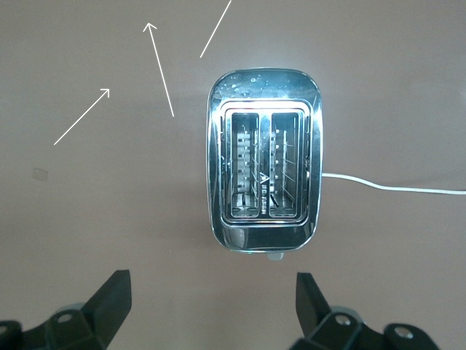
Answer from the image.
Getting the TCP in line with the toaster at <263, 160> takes 5.2 centimetres right and 5.5 centimetres up.
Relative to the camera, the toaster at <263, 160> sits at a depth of 38.0 centimetres.
